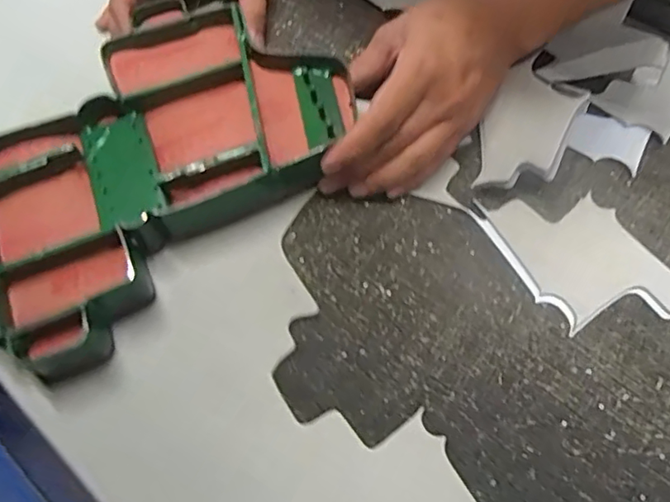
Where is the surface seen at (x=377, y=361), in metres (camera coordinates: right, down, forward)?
(0.024, 0.060, 0.313)

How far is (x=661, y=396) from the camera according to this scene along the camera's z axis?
0.295 metres

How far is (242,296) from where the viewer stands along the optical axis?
13.11 inches

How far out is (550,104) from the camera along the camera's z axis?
33.9 centimetres

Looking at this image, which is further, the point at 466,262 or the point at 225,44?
the point at 225,44

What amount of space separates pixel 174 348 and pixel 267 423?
0.068 metres

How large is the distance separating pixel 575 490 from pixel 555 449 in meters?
0.020

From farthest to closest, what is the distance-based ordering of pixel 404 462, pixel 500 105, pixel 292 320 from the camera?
1. pixel 500 105
2. pixel 292 320
3. pixel 404 462

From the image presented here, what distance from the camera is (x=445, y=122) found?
0.327 metres

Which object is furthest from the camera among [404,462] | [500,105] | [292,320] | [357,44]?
[357,44]

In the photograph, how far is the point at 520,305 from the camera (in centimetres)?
32.0

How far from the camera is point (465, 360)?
1.017 feet

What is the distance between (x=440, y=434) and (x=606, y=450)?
0.083 meters

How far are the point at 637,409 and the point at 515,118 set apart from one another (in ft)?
0.593

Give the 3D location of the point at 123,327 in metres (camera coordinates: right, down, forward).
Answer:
(-0.119, 0.042, 0.324)

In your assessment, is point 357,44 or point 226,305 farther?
point 357,44

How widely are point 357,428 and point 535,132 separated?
20.1 cm

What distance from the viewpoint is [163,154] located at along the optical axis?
35.4 centimetres

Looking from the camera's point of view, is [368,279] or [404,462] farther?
[368,279]

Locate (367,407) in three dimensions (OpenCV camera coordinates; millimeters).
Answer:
(17, 82, 304)

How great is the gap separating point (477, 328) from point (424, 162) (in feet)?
0.335

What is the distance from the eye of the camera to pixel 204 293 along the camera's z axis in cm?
33.5

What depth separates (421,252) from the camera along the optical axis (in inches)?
13.26
